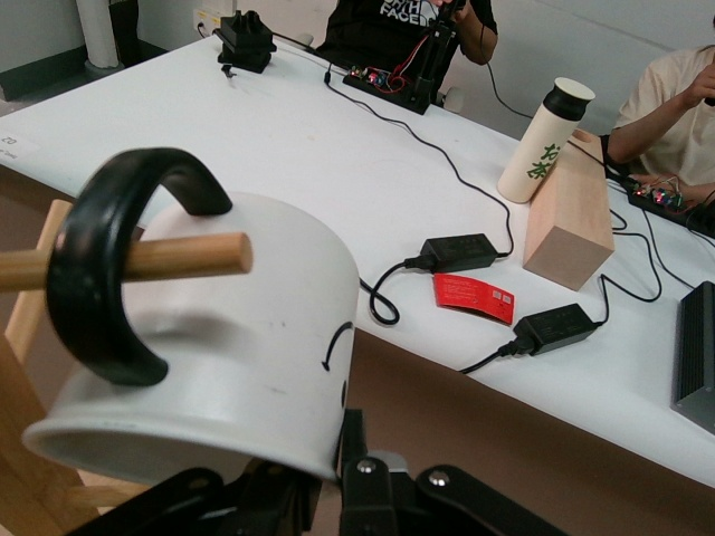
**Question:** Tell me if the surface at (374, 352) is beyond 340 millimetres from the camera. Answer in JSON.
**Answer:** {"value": true}

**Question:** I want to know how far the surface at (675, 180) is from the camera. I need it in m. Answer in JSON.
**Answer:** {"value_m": 0.999}

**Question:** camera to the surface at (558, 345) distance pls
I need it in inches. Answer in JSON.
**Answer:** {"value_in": 22.1}

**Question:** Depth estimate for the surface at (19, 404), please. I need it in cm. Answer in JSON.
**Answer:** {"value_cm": 11.5}

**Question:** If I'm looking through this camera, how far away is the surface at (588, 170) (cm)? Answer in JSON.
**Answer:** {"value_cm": 75.4}

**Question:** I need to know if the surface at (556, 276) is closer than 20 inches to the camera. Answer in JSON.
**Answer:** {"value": false}

